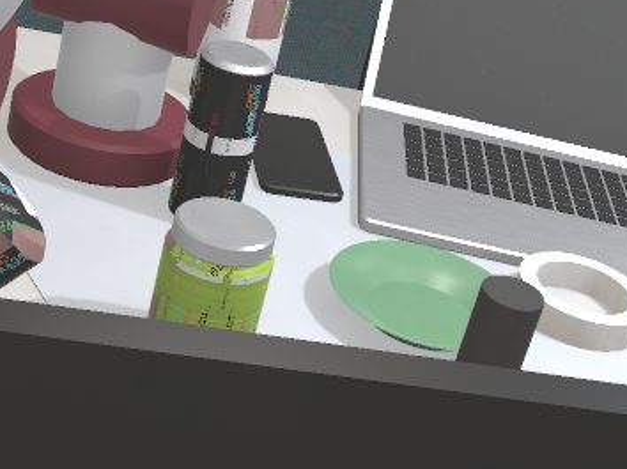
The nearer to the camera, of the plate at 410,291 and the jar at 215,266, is the jar.
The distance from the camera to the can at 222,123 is 1047 millimetres.
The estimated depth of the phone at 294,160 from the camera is 1217 millimetres.
